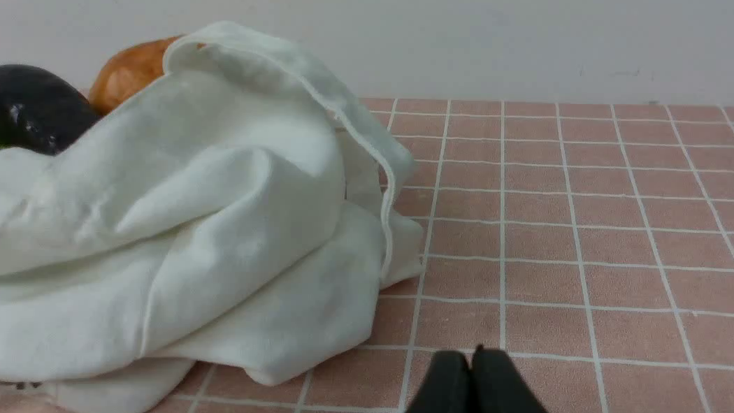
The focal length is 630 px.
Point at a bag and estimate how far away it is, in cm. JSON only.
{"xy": [185, 222], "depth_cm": 26.1}
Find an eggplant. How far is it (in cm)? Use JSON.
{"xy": [31, 106], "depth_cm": 31.6}
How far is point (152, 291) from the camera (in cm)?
24.4
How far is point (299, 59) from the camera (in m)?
0.281
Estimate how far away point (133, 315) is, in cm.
24.4
